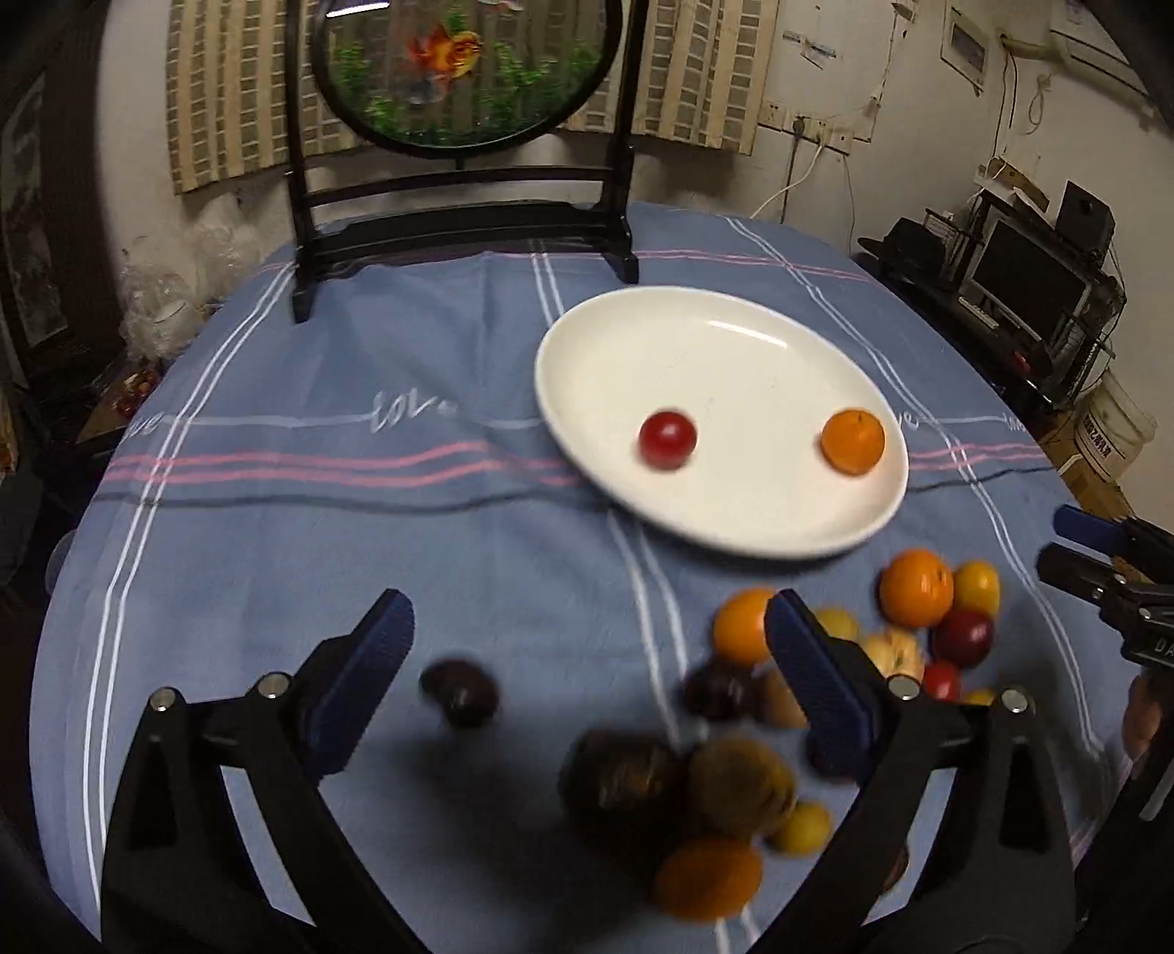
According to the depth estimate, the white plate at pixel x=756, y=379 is 32 centimetres from the camera.
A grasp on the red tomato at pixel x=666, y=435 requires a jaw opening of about 3 centimetres.
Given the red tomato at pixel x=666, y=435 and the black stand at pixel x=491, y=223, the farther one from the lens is the black stand.
